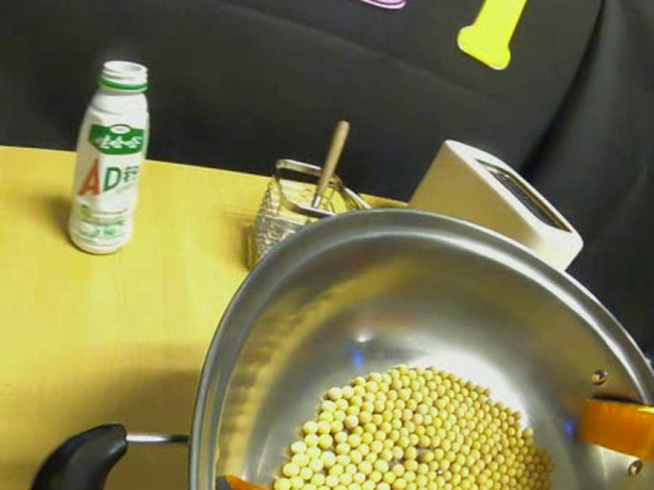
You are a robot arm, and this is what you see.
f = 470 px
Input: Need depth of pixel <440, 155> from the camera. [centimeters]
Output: approximately 62.4 centimeters
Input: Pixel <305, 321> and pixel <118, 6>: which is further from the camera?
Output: pixel <118, 6>
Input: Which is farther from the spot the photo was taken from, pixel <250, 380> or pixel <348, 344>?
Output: pixel <348, 344>
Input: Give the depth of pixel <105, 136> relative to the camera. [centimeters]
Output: approximately 34.1 centimeters
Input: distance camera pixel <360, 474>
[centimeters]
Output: approximately 19.3 centimeters
